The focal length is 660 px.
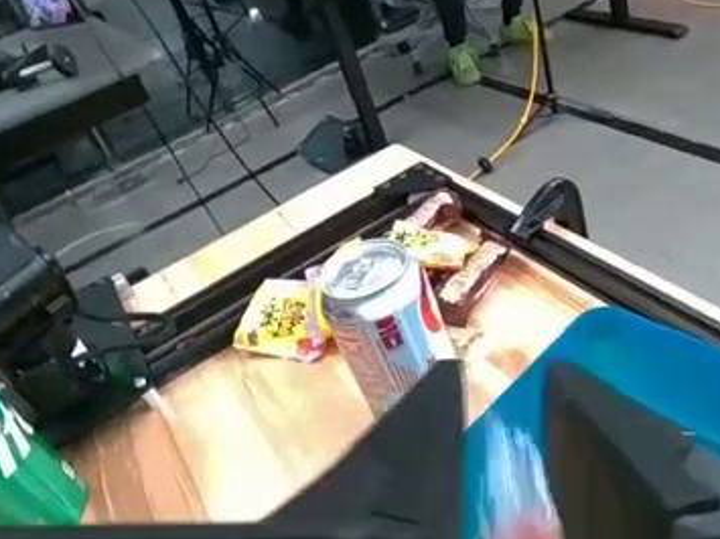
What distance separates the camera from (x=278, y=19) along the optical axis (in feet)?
11.789

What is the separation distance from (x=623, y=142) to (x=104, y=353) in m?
2.081

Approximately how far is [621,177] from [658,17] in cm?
138.9

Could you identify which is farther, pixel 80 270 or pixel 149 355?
pixel 80 270

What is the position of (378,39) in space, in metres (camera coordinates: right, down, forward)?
(0.109, -1.251, 3.606)

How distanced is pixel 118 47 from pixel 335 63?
2.752 m

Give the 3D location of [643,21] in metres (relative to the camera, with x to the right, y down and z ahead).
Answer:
(1.313, -1.153, 2.903)

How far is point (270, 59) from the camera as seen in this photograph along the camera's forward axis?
3561 millimetres

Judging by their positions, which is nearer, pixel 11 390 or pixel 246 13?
pixel 11 390

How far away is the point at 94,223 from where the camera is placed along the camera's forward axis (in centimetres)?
306.2

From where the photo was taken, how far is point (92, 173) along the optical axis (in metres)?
3.542

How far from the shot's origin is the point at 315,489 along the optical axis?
2.58 inches

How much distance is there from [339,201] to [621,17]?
2.844 metres

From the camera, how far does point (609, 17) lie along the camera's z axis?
3.085m

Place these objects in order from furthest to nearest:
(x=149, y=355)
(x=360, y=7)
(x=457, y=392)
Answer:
(x=360, y=7) → (x=149, y=355) → (x=457, y=392)

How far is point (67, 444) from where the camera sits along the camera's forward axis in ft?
1.785

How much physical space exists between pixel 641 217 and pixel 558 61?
1.332 metres

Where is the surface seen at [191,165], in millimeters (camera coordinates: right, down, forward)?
(-781, -494, 3252)

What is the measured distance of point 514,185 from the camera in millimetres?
2242

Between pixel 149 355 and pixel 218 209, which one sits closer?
pixel 149 355

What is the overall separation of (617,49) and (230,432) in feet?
9.428

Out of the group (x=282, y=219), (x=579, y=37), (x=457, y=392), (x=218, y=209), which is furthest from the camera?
(x=579, y=37)

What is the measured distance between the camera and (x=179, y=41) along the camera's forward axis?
139.59 inches
